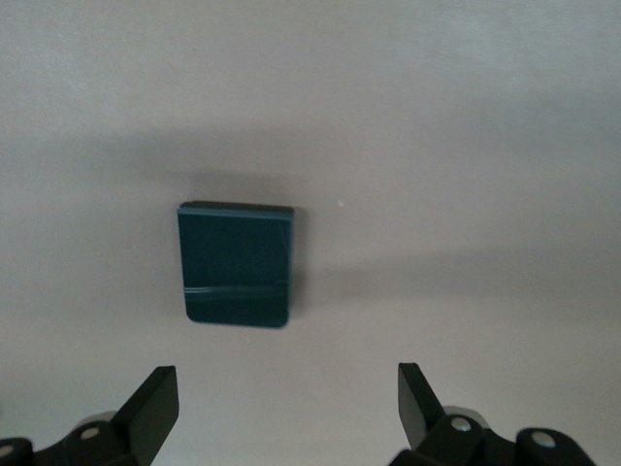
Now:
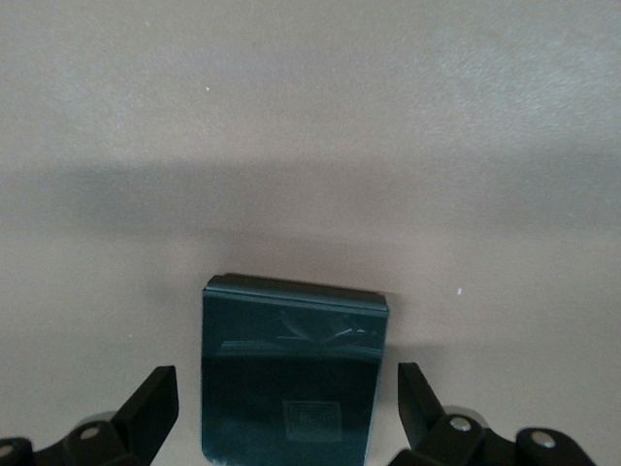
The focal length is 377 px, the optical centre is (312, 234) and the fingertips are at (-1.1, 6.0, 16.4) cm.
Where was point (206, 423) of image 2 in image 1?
[188, 299]
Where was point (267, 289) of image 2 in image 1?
[218, 209]
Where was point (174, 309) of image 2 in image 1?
[159, 225]
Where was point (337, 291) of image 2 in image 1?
[263, 207]
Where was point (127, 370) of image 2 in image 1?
[133, 268]
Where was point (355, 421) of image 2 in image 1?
[279, 288]
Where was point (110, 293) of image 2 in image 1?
[117, 219]
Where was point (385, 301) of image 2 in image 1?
[293, 211]
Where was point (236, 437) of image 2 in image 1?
[208, 305]
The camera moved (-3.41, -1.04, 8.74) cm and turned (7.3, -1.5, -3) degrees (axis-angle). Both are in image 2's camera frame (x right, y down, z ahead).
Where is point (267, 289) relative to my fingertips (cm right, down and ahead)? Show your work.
Match in image 1: (218, 209)
Lens distortion: small
With the camera's turn undone = (218, 209) rotated by (-7.3, 1.5, 3) degrees = (229, 252)
Shift in x = 229 − 267 = -38 px
Pixels from centre = 229 − 312 = -83 px
Depth = (focal length × move right − pixels from centre × move ahead) ÷ shift = (377 × (-3.41) − (-83) × 8.74) ÷ (-38) = (-1285.57 − (-725.42)) ÷ (-38) = -560.15 ÷ (-38) = 14.7 cm
Right of the camera = (x − centre x) × depth ÷ focal length = (267 − 312) × 14.7 ÷ 377 = -1.8 cm
Down from the camera = (y − centre y) × depth ÷ focal length = (289 − 234) × 14.7 ÷ 377 = 2.1 cm
From the fingertips = (right, down, depth) − fingertips = (-1.8, 2.1, 14.7) − (-1.1, 6.0, 16.4) = (-0.7, -3.9, -1.7) cm
Between the fingers? no
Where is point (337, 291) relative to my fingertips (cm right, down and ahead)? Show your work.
Match in image 1: (263, 207)
Lens distortion: small
With the camera's turn undone = (263, 207) rotated by (-7.3, 1.5, 3) degrees = (273, 253)
Shift in x = 273 − 337 = -64 px
Pixels from centre = 273 − 312 = -39 px
Depth = (focal length × move right − pixels from centre × move ahead) ÷ shift = (377 × (-3.41) − (-39) × 8.74) ÷ (-64) = (-1285.57 − (-340.86)) ÷ (-64) = -944.71 ÷ (-64) = 14.8 cm
Right of the camera = (x − centre x) × depth ÷ focal length = (337 − 312) × 14.8 ÷ 377 = 1.0 cm
Down from the camera = (y − centre y) × depth ÷ focal length = (291 − 234) × 14.8 ÷ 377 = 2.2 cm
From the fingertips = (right, down, depth) − fingertips = (1.0, 2.2, 14.8) − (-1.1, 6.0, 16.4) = (2.1, -3.8, -1.6) cm
Between the fingers? no
